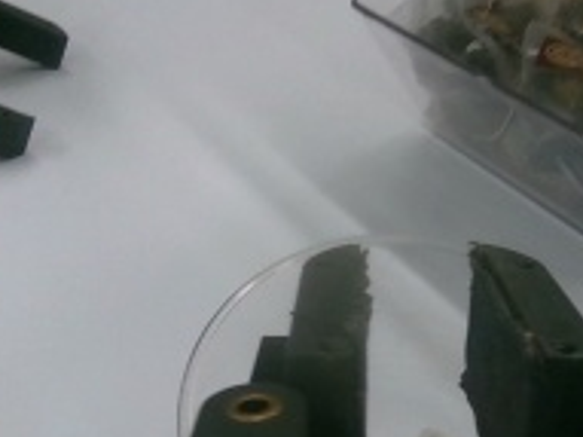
The surface at (108, 313) sits 25 cm from the camera.
The surface at (428, 157) and the surface at (157, 62) are 17 cm apart.
The camera is separated from the surface at (157, 62) by 38 cm.
Depth-wise, of the surface at (465, 120) and the surface at (285, 126), the nearer is the surface at (465, 120).
In the real scene, the surface at (505, 53) and the surface at (285, 126) are separated by 12 cm, point to point.
When the surface at (428, 157) and the surface at (505, 53) are compared by distance to the camera, the closer is the surface at (505, 53).
The z-distance from the camera to the surface at (550, 343) is 7 cm.
